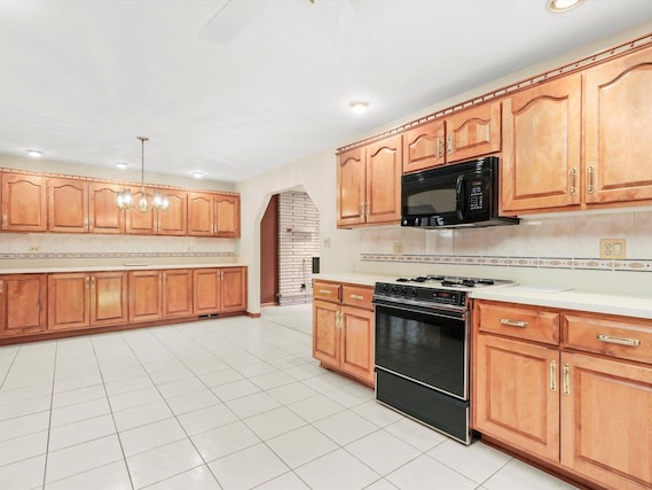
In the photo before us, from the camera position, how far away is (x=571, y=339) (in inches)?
68.5

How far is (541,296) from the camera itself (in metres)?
1.89

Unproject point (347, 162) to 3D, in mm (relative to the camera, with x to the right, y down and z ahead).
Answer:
(222, -823, 3541)

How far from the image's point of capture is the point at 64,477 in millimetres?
1979

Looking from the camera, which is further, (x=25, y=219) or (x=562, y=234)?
(x=25, y=219)

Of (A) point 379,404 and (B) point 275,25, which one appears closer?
(B) point 275,25

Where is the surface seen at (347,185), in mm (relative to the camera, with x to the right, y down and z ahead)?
(223, -597, 3557)

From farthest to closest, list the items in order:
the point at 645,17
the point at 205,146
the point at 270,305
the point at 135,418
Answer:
the point at 270,305, the point at 205,146, the point at 135,418, the point at 645,17

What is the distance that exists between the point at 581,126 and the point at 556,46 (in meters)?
0.66

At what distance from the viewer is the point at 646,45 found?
170cm

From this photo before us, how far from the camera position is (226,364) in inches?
149

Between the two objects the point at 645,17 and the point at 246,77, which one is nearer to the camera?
the point at 645,17

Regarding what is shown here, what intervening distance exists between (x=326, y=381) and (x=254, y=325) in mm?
2650

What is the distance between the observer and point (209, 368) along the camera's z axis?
3.66m

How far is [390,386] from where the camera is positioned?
2.72 m

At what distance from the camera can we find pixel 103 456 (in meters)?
2.18

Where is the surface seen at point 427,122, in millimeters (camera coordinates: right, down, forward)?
(806, -965, 2768)

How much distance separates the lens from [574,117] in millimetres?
1959

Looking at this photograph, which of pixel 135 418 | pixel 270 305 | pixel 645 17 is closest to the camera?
pixel 645 17

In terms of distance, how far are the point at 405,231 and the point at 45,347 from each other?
465 cm

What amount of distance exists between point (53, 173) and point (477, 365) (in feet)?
19.1

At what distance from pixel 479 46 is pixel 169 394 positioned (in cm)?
351

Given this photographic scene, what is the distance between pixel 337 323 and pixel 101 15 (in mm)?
2743
